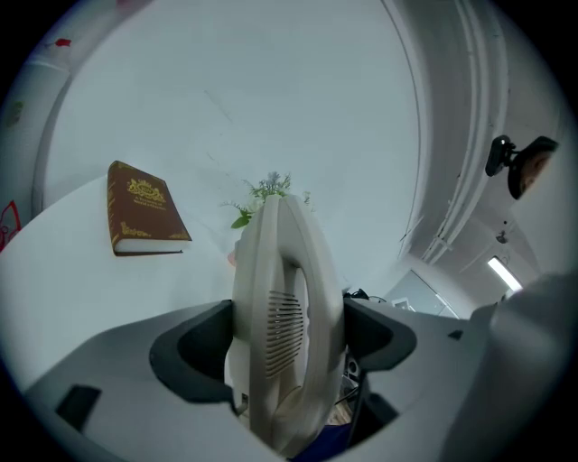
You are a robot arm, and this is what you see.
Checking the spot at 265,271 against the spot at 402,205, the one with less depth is the spot at 265,271.
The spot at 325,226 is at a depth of 73.3cm.
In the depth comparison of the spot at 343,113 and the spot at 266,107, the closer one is the spot at 266,107.
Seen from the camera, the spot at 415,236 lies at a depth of 215.2cm.
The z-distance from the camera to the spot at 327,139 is 45.4cm.
